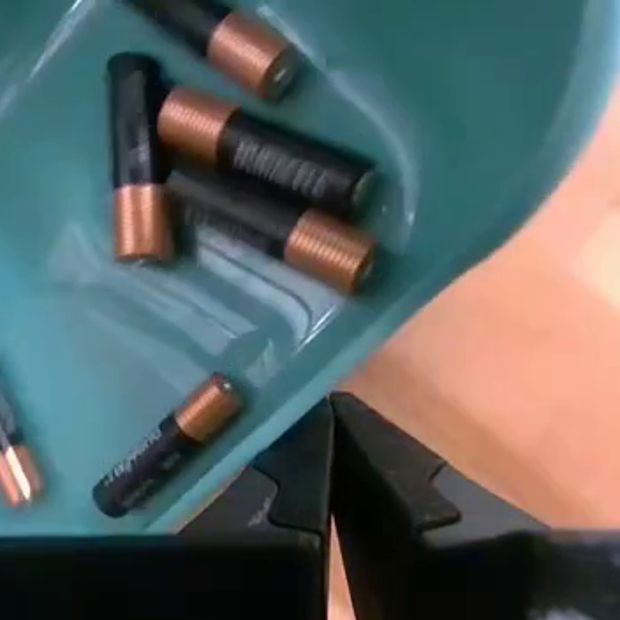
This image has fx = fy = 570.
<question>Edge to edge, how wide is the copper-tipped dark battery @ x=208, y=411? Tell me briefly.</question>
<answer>For the copper-tipped dark battery @ x=208, y=411, the width is 10mm.</answer>
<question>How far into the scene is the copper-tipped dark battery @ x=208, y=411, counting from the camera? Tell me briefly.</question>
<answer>The copper-tipped dark battery @ x=208, y=411 sits 127mm from the camera.</answer>
